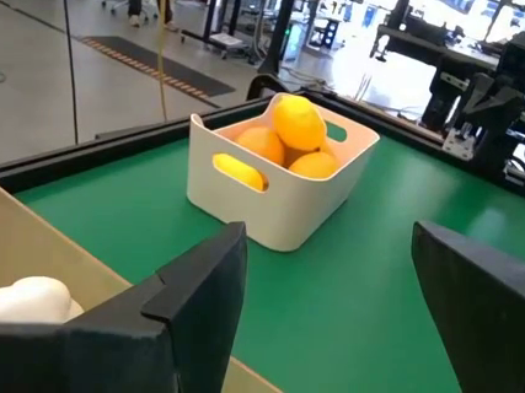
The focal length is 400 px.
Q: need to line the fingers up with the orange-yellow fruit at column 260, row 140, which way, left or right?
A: left
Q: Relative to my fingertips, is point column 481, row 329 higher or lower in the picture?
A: lower
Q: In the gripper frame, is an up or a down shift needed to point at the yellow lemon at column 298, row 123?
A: down
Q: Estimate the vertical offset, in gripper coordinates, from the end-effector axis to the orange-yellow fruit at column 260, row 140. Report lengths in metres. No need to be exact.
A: down by 0.05 m
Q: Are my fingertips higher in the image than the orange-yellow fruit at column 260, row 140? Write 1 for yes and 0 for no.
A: 0
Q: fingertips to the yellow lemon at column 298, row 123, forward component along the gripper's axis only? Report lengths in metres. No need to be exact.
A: 0.31 m
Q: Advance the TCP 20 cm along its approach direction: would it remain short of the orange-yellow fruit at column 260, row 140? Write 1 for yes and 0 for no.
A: 1
